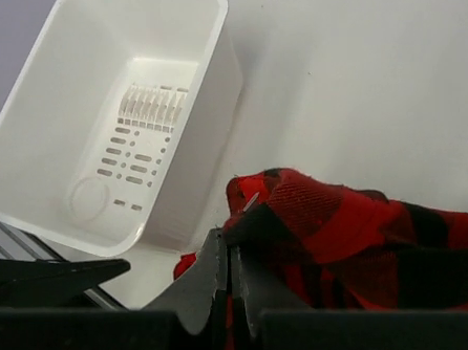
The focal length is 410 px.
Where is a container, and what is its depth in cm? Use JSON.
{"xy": [96, 162], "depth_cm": 65.0}
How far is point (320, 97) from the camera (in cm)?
58.9
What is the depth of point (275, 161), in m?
0.58
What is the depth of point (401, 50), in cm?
57.5
